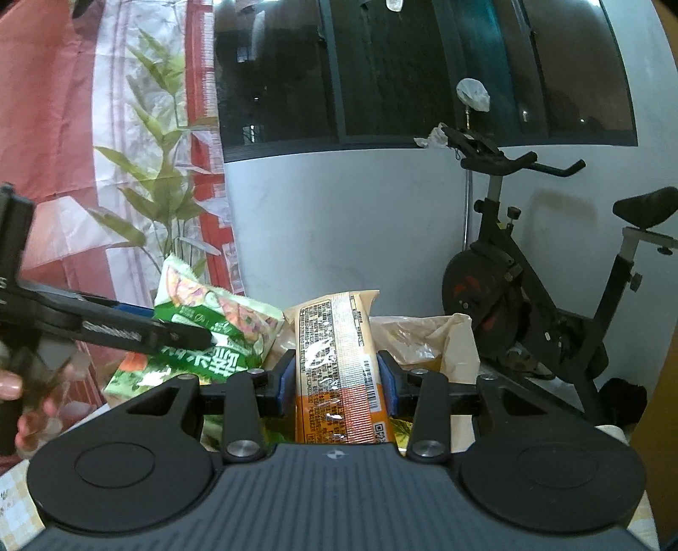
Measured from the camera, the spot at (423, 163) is 4 ft away.
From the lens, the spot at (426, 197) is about 5 ft away.
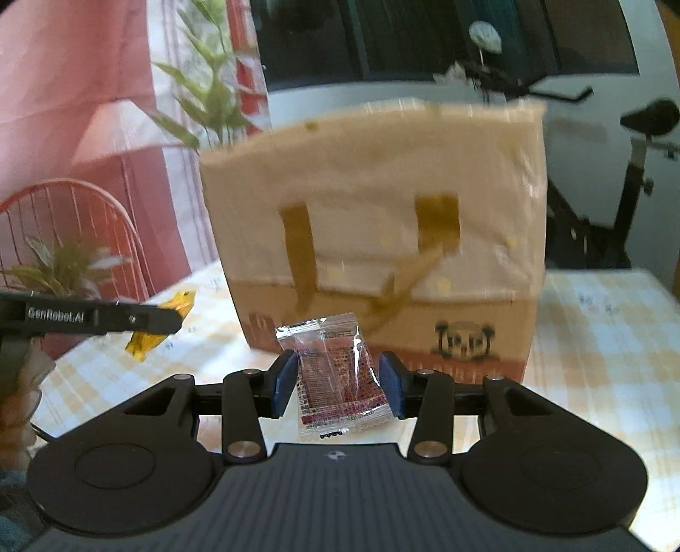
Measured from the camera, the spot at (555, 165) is 4 ft away.
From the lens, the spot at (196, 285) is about 2 ft away.
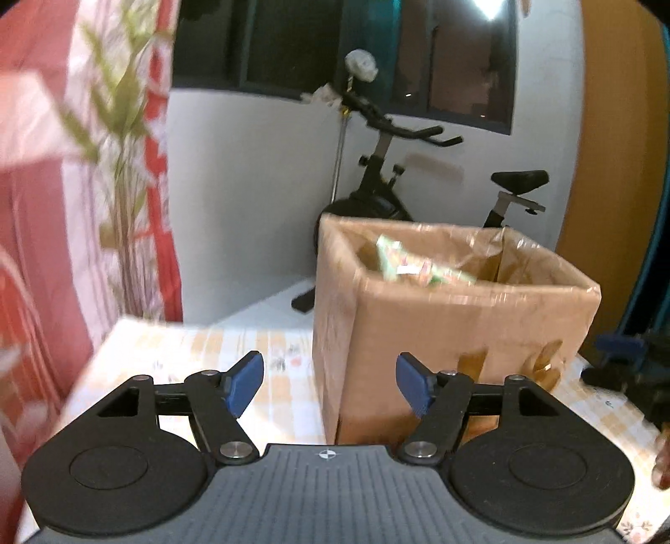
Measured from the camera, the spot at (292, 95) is 4 ft away.
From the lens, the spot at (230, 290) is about 4 ft away.
